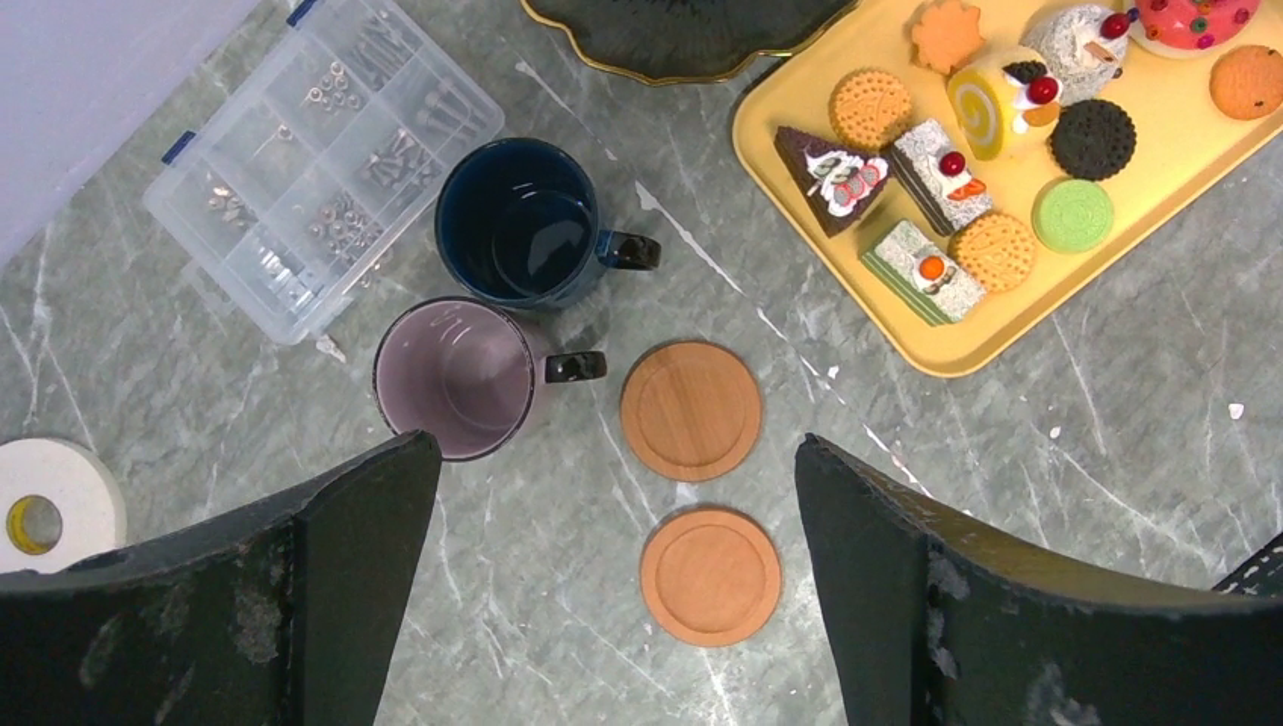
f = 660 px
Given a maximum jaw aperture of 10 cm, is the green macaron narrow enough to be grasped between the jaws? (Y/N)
Y
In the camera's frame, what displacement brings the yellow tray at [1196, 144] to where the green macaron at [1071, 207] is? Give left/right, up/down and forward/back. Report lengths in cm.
Left by 7.6 cm, then down by 3.9 cm, then forward by 0.1 cm
